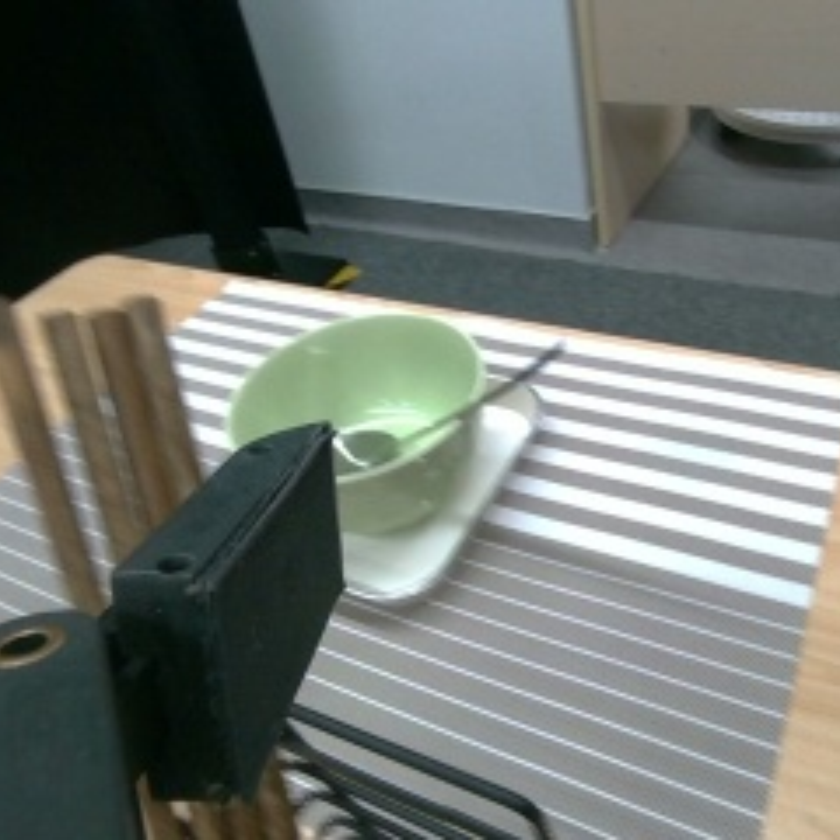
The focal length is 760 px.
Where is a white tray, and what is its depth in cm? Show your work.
Pixel: (397, 561)
Opposite edges: (352, 592), (537, 426)
Size in the image = √((537 - 352)² + (592 - 426)²) = 249 px
Real size ≈ 12.5 cm
Distance from the camera = focal length · real size / size in the image = 760 · 12.5 / 249 = 38.2 cm
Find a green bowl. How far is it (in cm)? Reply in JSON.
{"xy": [383, 372], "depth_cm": 40.7}
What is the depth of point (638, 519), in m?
0.360
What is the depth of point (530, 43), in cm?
144.7
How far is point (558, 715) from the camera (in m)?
0.295
